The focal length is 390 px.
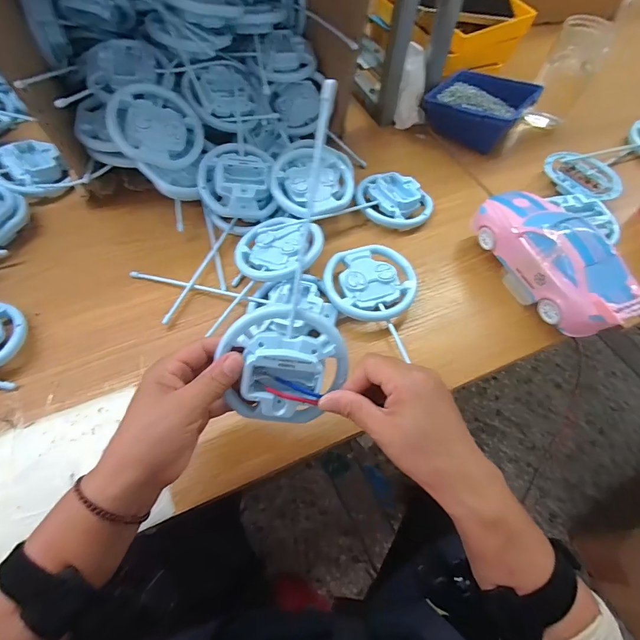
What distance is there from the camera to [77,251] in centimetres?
49.7

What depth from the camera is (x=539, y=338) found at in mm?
422

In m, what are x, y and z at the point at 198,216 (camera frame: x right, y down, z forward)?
(-0.160, -0.137, 0.512)

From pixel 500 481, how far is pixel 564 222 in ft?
0.896

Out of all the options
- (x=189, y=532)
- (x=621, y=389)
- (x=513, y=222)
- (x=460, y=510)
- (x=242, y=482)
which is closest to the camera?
(x=460, y=510)

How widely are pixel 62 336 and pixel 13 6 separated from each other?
0.371 meters

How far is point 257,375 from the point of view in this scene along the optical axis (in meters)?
0.298

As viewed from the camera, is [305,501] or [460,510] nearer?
[460,510]

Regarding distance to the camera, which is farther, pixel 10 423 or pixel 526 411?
pixel 526 411

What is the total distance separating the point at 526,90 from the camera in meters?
0.577

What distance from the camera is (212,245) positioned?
19.29 inches

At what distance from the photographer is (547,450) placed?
1093mm

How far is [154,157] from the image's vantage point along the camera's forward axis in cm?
46.5

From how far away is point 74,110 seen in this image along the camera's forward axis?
1.593 ft

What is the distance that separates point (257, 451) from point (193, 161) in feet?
1.187

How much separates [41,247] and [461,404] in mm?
1113

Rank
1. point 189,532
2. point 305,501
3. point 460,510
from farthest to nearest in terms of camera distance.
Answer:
point 305,501, point 189,532, point 460,510

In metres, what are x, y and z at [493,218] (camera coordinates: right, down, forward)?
(0.199, -0.117, 0.445)

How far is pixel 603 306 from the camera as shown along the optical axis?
1.152ft

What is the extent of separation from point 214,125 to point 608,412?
4.192ft

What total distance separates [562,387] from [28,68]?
139.8 centimetres

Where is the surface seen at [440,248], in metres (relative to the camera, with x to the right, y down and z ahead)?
(0.155, -0.092, 0.501)
